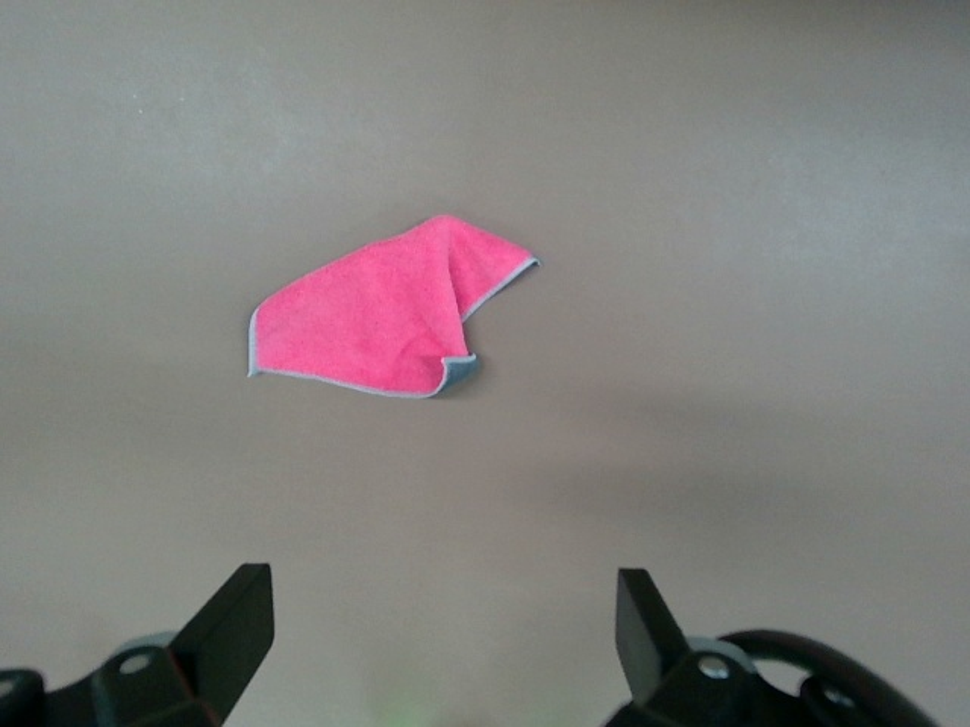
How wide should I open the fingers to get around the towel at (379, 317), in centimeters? Something like 15.5 centimeters.
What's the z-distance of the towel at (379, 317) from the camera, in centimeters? Depth: 55.7 centimeters.
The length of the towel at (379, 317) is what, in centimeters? I'd put the towel at (379, 317) at 26.0 centimeters.
